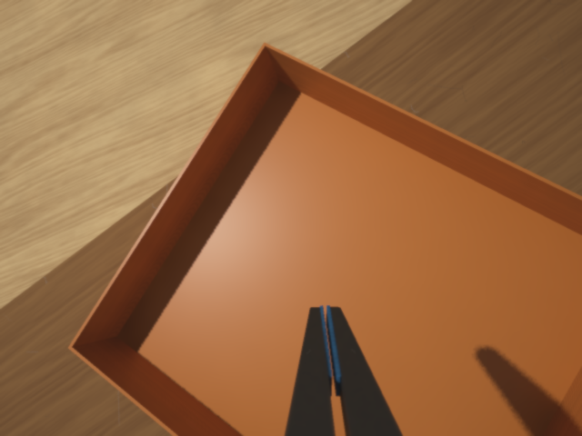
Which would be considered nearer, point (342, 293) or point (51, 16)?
point (342, 293)

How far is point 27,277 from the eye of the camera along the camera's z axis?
33.6 centimetres

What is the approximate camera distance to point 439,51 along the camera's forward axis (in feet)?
0.995

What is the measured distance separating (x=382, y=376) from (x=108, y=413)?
0.717 feet

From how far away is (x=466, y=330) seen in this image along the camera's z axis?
0.867 ft

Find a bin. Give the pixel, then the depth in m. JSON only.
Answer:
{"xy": [360, 238], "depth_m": 0.287}

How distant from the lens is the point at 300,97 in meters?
0.314

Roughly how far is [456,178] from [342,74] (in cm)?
12.6

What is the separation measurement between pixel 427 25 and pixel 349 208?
16.5 cm

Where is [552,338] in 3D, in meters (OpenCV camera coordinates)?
(0.177, 0.081, 0.255)

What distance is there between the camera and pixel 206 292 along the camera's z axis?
0.988 ft

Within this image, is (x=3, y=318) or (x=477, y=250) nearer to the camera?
(x=477, y=250)

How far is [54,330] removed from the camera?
32.2 centimetres

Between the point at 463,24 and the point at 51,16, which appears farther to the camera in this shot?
the point at 51,16

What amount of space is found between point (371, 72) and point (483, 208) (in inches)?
5.50

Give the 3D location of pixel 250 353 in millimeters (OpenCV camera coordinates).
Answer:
(-31, 104, 288)

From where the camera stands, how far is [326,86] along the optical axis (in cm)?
27.7

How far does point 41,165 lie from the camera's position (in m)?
0.352
